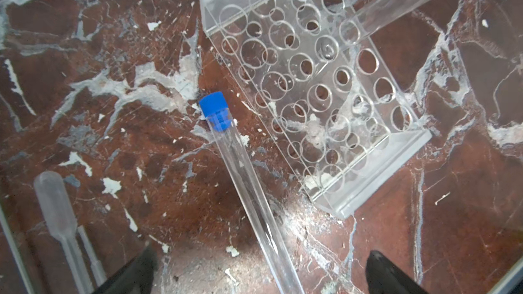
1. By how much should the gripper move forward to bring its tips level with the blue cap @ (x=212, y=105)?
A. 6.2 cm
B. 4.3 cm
A
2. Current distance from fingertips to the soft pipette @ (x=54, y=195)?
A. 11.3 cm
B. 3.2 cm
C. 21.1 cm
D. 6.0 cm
A
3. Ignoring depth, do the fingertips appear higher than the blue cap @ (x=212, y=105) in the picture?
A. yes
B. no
B
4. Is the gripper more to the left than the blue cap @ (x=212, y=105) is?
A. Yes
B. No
B
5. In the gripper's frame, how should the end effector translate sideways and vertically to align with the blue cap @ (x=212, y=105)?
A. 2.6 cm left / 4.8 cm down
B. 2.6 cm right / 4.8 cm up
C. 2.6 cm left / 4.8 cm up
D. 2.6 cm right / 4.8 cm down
C
